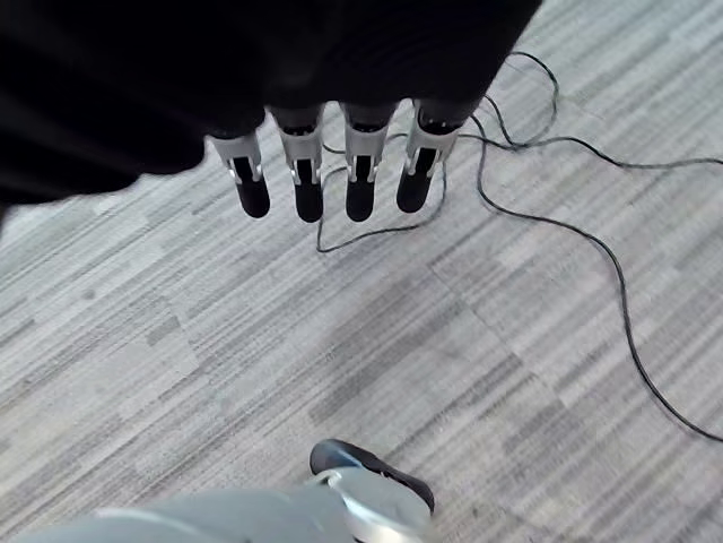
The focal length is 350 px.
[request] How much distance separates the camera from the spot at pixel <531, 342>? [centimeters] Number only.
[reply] 65.5
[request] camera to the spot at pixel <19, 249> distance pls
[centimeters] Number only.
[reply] 81.5
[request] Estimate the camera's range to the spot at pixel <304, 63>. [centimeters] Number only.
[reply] 7.3
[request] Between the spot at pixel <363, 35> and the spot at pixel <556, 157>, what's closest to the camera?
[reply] spot at pixel <363, 35>
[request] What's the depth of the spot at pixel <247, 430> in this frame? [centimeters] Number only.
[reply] 61.9
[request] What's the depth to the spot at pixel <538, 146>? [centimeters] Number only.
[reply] 81.5
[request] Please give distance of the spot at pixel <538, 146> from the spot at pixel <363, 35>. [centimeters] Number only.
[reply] 90.8
